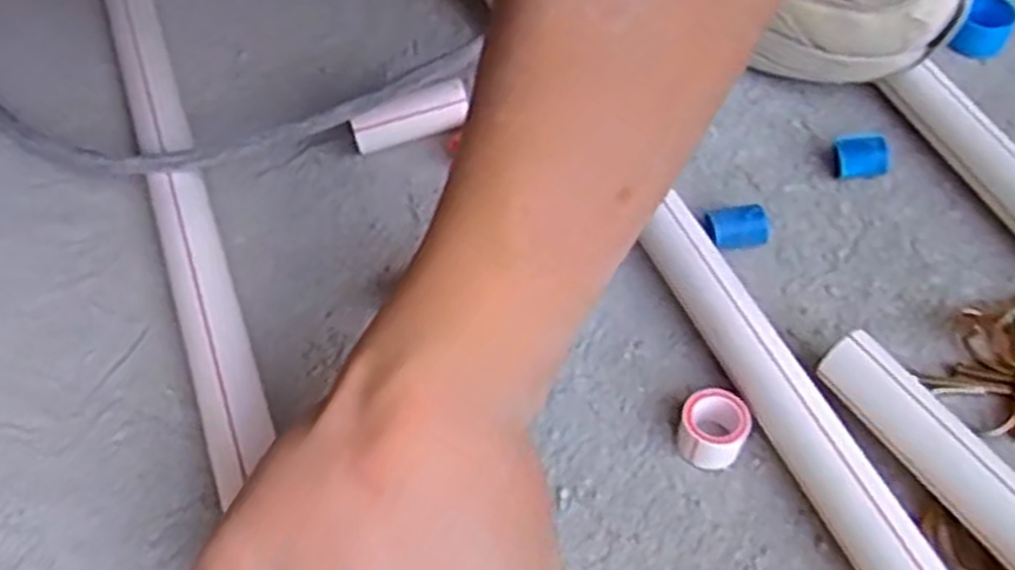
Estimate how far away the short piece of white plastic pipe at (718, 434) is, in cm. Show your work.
Edges: (714, 387), (714, 470)
True span ≈ 3.2 cm
Span in pixels = 470 - 387 = 83 px
Focal length ≈ 900 px
Distance from the camera = focal length × true span / span in pixels = 900 × 3.2 / 83 = 34.7 cm
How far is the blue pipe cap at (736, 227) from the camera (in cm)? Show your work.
Edges: (706, 231), (769, 223)
True span ≈ 2.9 cm
Span in pixels = √((769 - 706)² + (231 - 223)²) = 64 px
Distance from the camera = focal length × true span / span in pixels = 900 × 2.9 / 64 = 40.8 cm
